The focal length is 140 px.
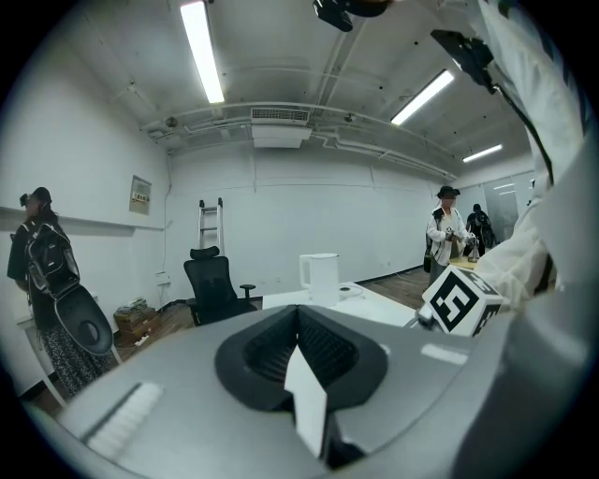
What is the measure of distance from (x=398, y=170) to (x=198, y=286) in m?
4.225

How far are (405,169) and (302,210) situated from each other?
9.399 ft

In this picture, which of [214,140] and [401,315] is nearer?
[401,315]

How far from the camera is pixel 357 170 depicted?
8.315 feet

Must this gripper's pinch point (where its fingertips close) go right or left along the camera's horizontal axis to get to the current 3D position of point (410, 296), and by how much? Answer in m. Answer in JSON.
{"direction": "right", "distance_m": 1.732}

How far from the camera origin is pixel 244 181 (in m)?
2.207

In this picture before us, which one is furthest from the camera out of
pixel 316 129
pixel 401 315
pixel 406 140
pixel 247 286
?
pixel 406 140

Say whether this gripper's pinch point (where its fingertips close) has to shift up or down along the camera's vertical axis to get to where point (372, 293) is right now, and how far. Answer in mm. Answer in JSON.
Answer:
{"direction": "down", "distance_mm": 233}

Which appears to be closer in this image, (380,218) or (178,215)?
(178,215)

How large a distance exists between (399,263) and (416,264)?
2.253 feet

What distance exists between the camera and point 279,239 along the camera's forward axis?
230.2 centimetres

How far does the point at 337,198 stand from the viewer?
2461 millimetres

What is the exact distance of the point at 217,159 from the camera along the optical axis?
2110 mm

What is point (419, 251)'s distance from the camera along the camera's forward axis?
2.827 m

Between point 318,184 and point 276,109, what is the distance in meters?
1.361

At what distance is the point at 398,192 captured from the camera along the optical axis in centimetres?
269.8

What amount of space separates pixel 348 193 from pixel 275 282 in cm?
207.8

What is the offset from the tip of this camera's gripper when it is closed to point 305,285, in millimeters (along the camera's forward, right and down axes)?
(573, 33, 182)

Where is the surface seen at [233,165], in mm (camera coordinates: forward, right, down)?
(2166, -1105, -1277)

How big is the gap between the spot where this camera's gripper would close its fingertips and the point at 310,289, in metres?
0.593

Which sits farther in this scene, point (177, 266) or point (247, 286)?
point (177, 266)

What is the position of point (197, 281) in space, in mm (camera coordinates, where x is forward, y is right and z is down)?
(1234, -1011, 434)

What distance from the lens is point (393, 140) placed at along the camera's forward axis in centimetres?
243.6

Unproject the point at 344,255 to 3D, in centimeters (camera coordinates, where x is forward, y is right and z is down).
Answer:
(248.6, 86.4, 31.4)

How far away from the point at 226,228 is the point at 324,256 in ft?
6.569

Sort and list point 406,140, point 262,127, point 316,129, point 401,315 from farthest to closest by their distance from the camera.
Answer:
point 406,140 → point 316,129 → point 262,127 → point 401,315

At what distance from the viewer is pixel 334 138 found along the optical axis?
207.1 cm
